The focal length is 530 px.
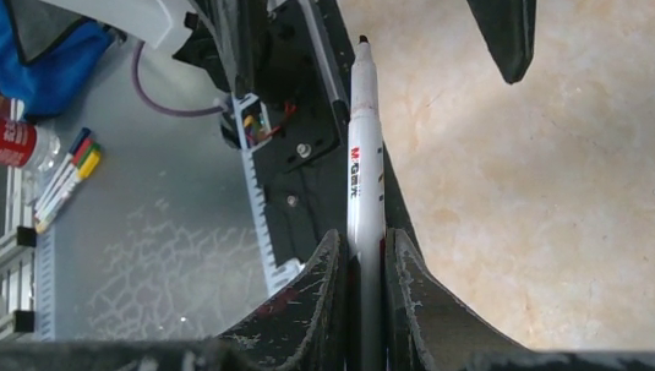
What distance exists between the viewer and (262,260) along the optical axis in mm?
523

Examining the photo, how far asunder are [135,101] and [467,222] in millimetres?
504

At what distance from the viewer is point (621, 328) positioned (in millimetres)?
329

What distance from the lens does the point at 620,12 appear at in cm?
37.5

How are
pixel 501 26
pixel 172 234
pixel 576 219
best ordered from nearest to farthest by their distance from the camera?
pixel 501 26, pixel 576 219, pixel 172 234

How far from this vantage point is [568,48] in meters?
0.394

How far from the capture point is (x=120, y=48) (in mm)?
789

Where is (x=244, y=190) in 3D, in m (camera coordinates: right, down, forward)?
(-0.084, 0.005, 0.562)

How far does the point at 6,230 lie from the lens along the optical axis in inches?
32.50

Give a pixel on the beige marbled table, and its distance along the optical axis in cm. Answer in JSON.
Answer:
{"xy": [600, 178], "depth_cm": 35.8}

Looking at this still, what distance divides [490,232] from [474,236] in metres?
0.013

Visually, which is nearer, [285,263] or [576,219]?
[576,219]

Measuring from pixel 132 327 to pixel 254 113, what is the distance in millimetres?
273

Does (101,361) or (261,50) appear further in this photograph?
(261,50)

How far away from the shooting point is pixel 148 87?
0.721 meters

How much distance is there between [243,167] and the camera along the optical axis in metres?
0.573

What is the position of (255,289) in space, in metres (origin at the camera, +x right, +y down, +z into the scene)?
(-0.067, 0.099, 0.519)

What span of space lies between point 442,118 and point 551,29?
11.4 centimetres
